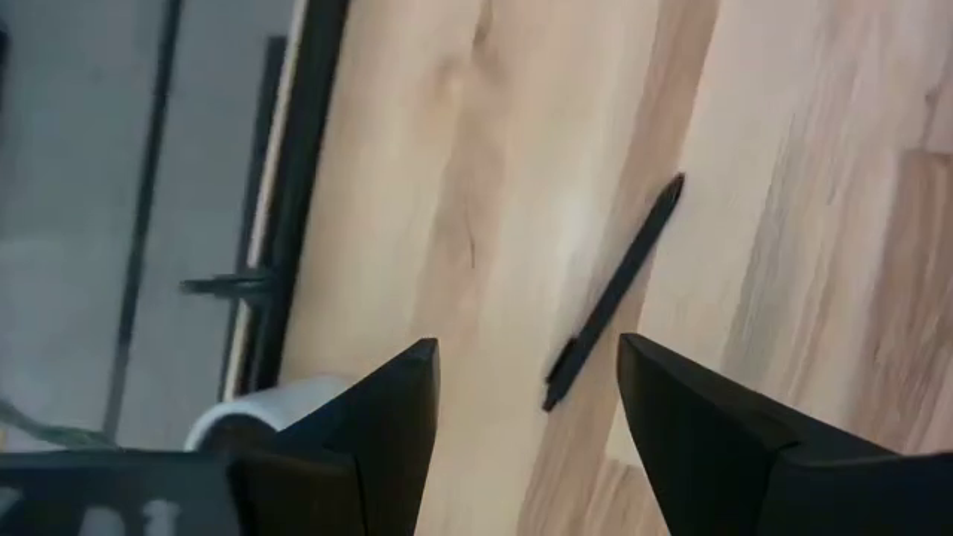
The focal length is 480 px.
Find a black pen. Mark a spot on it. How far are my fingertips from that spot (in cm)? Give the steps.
Where the fingertips would meet: at (526, 357), depth ≈ 11.0 cm
Black pen: at (577, 350), depth ≈ 26.5 cm
Ahead = object depth - fingertip depth = 26.5 - 11.0 = 15.5 cm
Right of the fingertips ≈ 4.2 cm
Down from the fingertips ≈ 2.4 cm
Straight-line distance = √(ahead² + right² + down²) = √(15.5² + 4.2² + 2.4²) = 16.2 cm
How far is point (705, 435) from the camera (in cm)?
7.1
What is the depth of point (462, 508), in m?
0.290
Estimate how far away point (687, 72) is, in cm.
24.8
